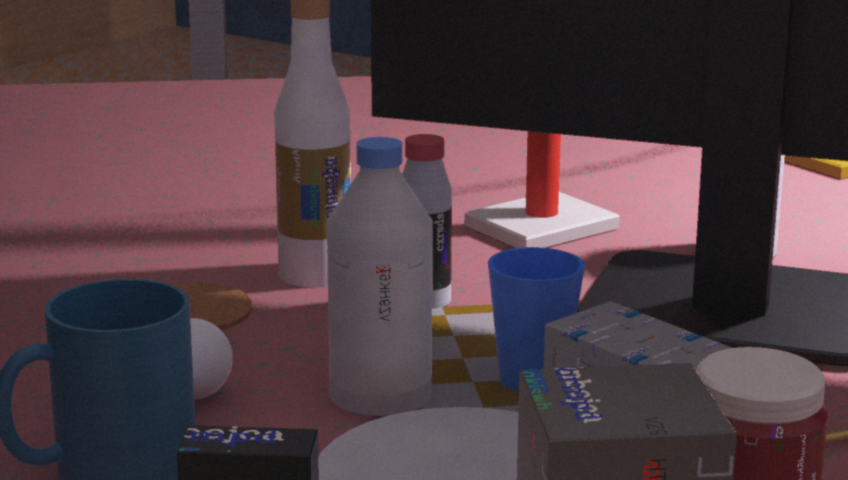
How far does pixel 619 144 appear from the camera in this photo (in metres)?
1.703

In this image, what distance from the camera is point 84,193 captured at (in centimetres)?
154.1

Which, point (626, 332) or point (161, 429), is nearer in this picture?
point (161, 429)

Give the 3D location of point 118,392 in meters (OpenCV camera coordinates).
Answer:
(-0.177, 0.088, 0.949)

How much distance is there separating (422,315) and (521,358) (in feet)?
0.265

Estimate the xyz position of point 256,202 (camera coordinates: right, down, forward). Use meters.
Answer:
(-0.155, -0.035, 1.518)

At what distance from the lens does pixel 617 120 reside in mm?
1247

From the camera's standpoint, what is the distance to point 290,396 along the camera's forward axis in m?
1.122

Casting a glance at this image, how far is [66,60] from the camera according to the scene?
192.82 inches

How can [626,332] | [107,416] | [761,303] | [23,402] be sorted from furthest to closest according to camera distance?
[761,303], [23,402], [626,332], [107,416]

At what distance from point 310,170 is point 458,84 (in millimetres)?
134

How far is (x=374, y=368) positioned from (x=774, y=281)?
0.384m

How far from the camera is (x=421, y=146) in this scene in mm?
1230

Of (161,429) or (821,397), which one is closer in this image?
(821,397)

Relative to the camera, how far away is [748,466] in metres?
0.789

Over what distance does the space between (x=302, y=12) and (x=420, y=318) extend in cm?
30.1

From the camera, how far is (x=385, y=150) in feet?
3.442

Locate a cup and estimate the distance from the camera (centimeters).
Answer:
(530, 303), 109.3 centimeters
